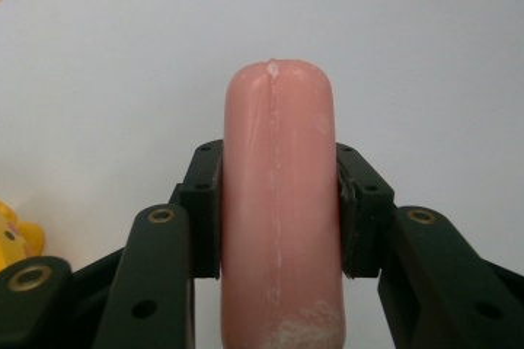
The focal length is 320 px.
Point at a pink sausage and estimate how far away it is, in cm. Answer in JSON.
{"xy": [281, 295], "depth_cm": 7.1}
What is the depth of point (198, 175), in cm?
8.5
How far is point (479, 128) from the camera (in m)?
0.219
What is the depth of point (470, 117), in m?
0.222
